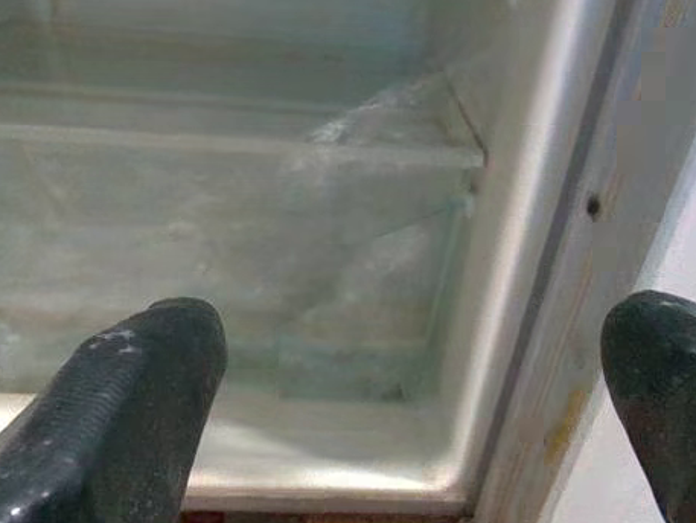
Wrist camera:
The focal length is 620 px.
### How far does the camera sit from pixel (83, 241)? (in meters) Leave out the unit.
0.422

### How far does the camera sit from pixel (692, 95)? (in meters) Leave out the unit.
0.228

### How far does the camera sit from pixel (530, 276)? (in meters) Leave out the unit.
0.315

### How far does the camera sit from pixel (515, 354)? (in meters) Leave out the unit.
0.340

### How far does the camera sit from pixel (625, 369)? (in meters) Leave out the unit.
0.092

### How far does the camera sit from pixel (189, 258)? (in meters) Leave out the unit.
0.430

